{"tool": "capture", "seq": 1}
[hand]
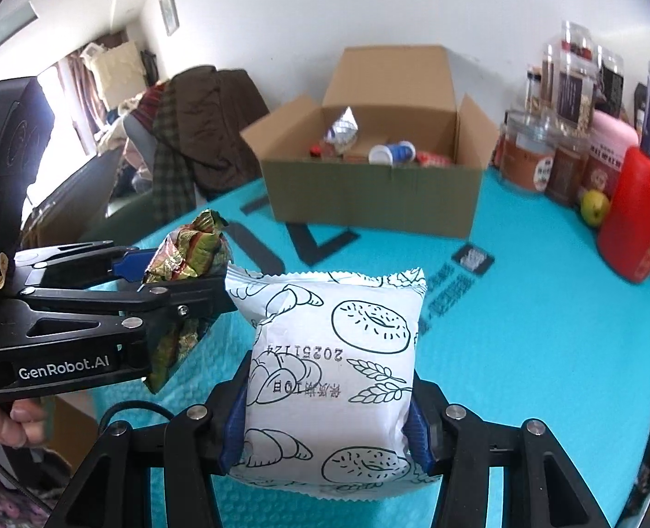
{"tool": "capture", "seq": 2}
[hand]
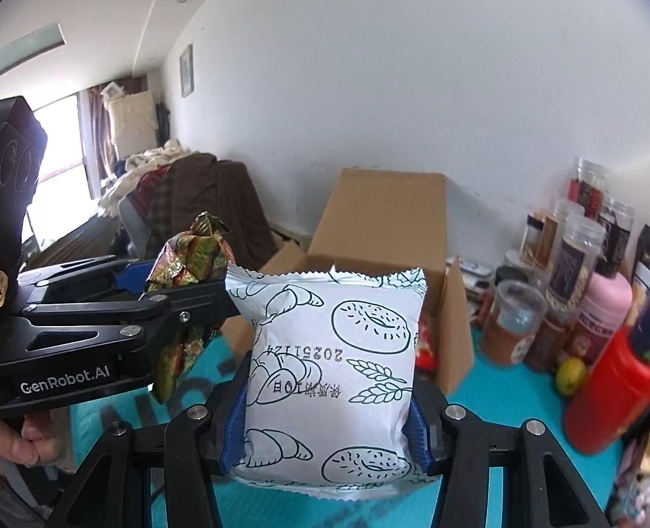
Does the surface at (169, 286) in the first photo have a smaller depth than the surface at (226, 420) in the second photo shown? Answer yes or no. No.
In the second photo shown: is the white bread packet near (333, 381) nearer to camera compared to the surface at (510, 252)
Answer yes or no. Yes.
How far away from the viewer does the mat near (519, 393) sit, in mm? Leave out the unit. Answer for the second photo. 297
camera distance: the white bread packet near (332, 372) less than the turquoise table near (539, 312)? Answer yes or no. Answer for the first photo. Yes.
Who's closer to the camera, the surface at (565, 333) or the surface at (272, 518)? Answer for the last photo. surface at (272, 518)
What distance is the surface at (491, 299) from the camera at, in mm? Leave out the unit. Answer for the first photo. 224
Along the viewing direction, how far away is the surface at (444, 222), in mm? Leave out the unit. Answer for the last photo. 470
